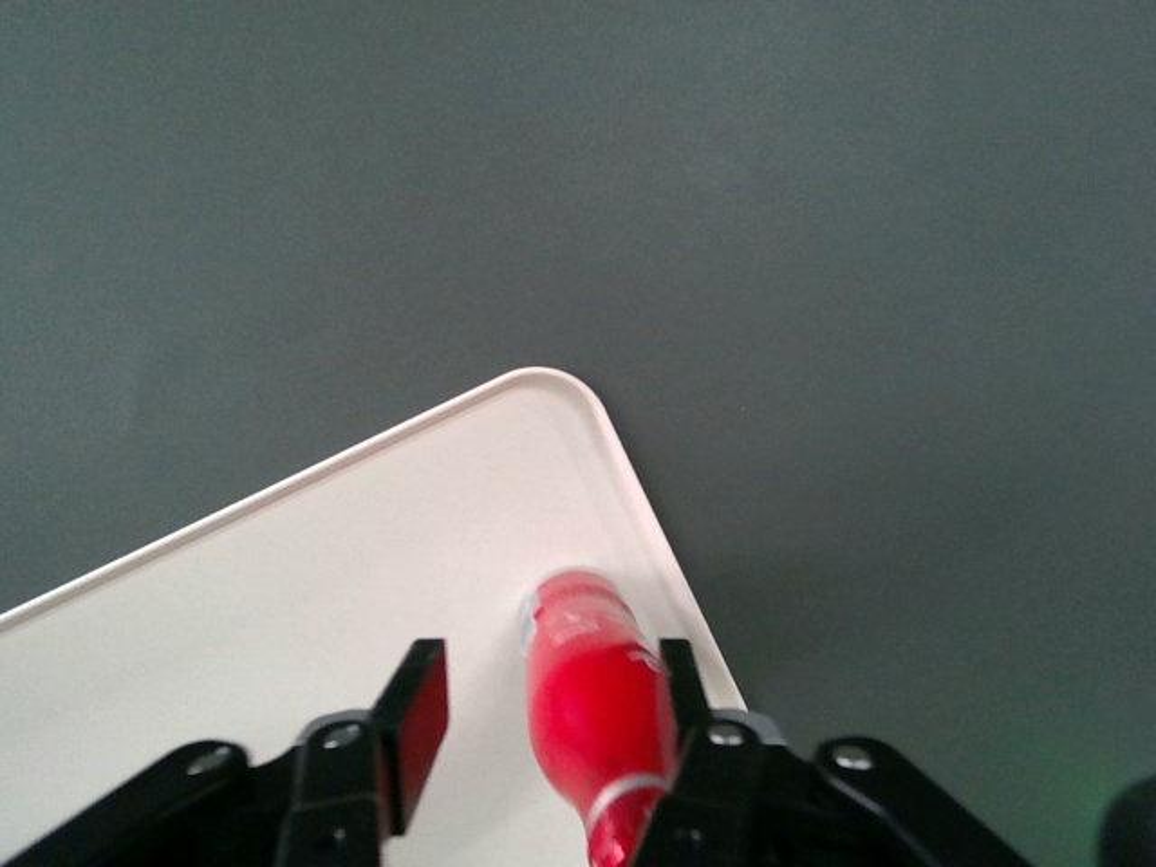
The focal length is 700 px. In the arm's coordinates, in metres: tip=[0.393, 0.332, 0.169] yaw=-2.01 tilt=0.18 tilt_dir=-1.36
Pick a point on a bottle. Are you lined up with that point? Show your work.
Bottle: pixel (587, 698)
Where the gripper would land: (513, 540)
Offset right in the image ≈ 0.013 m
Offset up in the image ≈ -0.017 m
Image right, in the arm's axes = (cos(yaw), sin(yaw)) = (cos(-2.01), sin(-2.01)) = (-0.425, -0.905)
Image up, in the arm's axes = (-sin(yaw), cos(yaw)) = (0.905, -0.425)
Move = offset right × image right + offset up × image up = 0.013 × (-0.425, -0.905) + (-0.017) × (0.905, -0.425) = (-0.021, -0.005) m
New position = tip + move = (0.393, 0.332) + (-0.021, -0.005) = (0.372, 0.327) m
Length of the move = √((-0.021)² + (-0.005)²) = 0.022 m
Lined up (within 0.02 m)? 0.022 ≥ 0.02, so no
